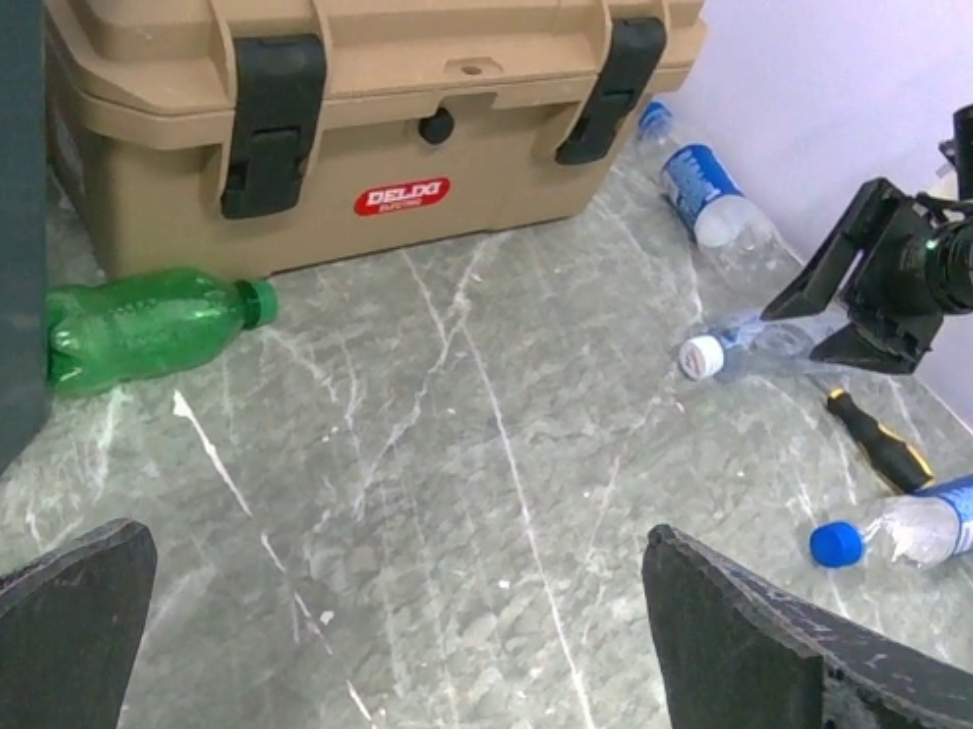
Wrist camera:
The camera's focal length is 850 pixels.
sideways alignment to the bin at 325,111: 5.5 cm left.
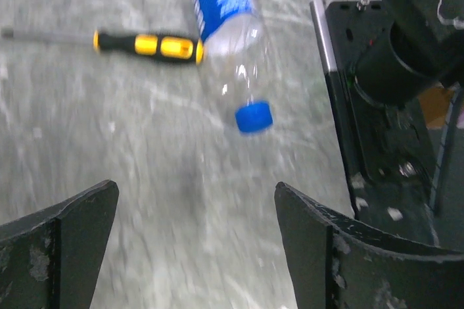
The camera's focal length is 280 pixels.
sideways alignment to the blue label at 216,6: 1.3 cm right.
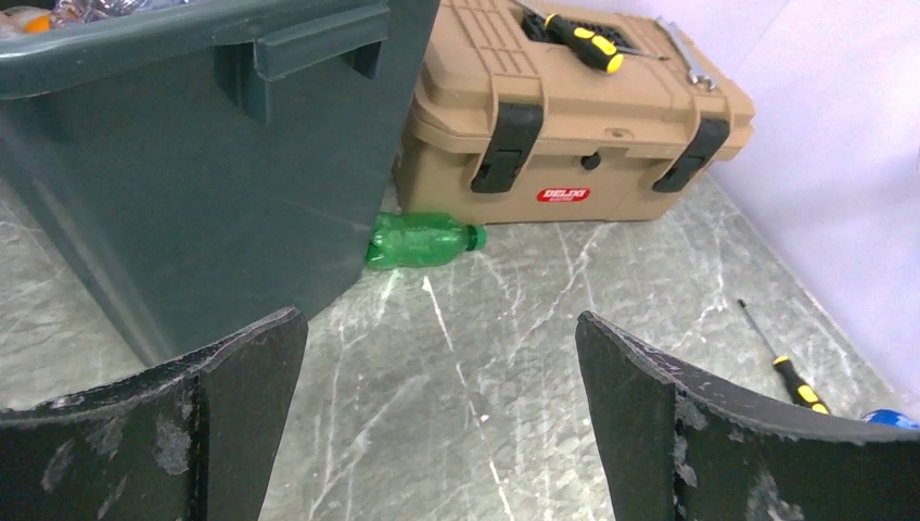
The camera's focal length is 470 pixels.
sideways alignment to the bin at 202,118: 10.4 cm left.
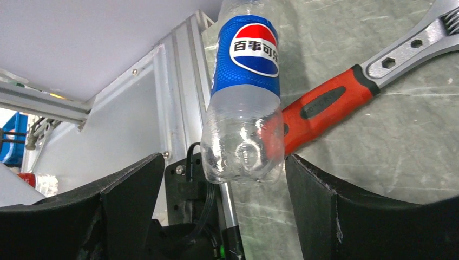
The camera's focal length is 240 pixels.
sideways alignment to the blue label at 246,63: 1.5 cm right.
